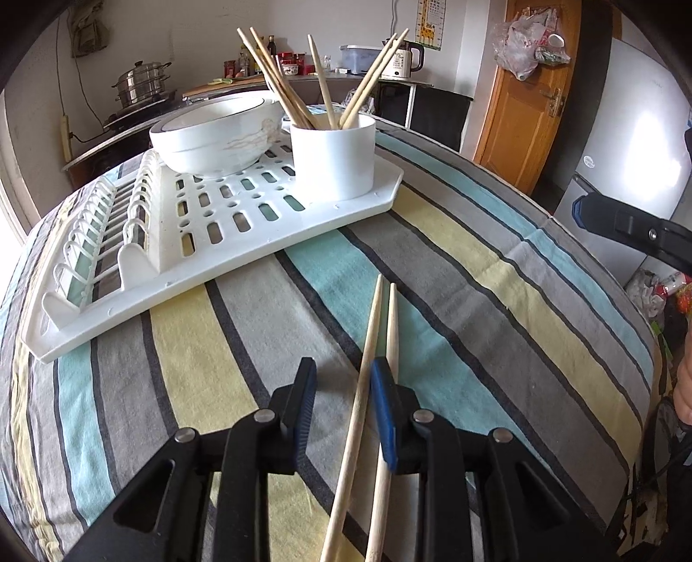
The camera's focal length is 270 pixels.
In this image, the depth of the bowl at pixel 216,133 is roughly 180 mm.
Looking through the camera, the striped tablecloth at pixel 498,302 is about 162 mm away.
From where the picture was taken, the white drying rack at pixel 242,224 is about 190 mm away.
